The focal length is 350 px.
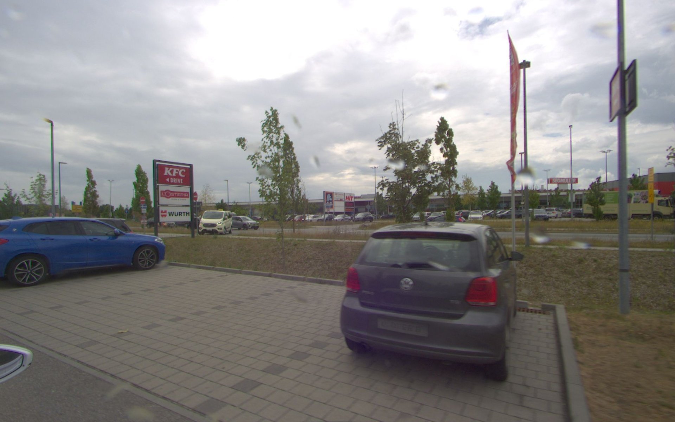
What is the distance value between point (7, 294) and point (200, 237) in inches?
528

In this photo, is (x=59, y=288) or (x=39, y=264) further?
(x=39, y=264)

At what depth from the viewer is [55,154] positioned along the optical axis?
16908 millimetres

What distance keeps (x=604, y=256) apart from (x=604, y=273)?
875 millimetres

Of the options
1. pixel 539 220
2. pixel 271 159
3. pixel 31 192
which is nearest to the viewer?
pixel 271 159

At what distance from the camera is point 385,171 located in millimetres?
11897

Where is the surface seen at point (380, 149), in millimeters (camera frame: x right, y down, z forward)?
(1464, -2223, 11827)

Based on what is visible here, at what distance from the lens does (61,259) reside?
836cm

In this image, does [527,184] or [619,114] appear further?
[527,184]

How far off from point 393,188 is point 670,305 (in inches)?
329

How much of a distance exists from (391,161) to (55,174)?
54.0 feet

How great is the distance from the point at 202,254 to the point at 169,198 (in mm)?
4625

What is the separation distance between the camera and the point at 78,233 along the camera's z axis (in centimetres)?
885

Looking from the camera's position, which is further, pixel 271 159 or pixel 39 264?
pixel 271 159

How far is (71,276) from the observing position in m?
8.93

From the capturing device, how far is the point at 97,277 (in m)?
8.82

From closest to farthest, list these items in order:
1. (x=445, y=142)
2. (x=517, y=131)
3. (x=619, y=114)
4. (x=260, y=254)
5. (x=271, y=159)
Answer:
(x=619, y=114), (x=517, y=131), (x=271, y=159), (x=260, y=254), (x=445, y=142)

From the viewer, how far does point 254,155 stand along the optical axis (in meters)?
13.8

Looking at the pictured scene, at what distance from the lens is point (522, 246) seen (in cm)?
1367

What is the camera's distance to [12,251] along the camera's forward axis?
761cm

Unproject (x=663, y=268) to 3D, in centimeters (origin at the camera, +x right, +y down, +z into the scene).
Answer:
(1021, 155, 1083)

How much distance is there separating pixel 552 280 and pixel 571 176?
3410 cm

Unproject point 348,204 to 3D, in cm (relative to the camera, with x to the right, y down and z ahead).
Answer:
(159, -185, 5286)
